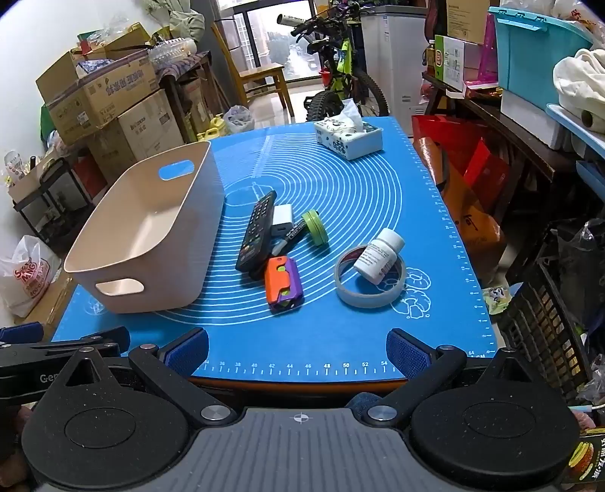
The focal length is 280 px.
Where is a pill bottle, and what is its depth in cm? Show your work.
Location: (379, 257)
Edge pixels: (364, 277), (396, 233)
Apparent span = √((396 − 364)² + (277 − 233)²) = 54 px
True span ≈ 6.4 cm
Distance = focal length × true span ÷ apparent span = 280 × 6.4 ÷ 54 = 33.2 cm
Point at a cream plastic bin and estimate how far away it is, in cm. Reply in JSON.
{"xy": [154, 200], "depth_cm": 52.6}
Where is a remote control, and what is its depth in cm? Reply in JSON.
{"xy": [255, 250], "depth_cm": 35.0}
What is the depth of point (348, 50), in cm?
110.4
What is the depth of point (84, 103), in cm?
66.8
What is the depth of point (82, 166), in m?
0.933
